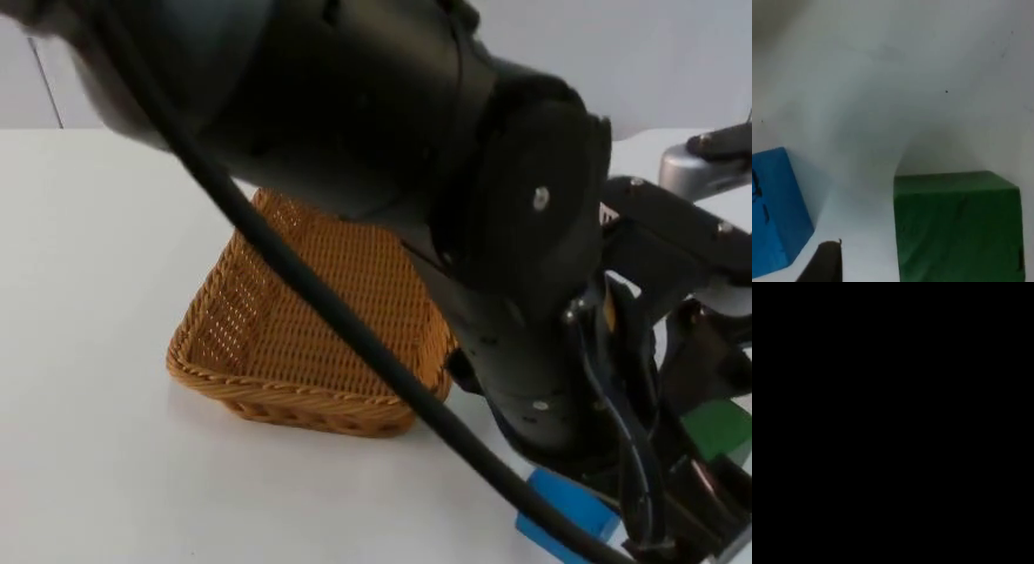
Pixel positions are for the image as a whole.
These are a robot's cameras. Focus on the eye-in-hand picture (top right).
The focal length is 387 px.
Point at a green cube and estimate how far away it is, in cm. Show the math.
Location: (957, 238)
Endpoints: (897, 244), (1022, 237)
Span in pixels = sqrt((1022 - 897)^2 + (244 - 237)^2) = 125 px
Real span: about 4.9 cm
Depth = focal length * real span / span in pixels = 387 * 4.9 / 125 = 15.2 cm
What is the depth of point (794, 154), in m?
0.212
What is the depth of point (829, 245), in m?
0.113
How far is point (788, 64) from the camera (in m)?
0.208
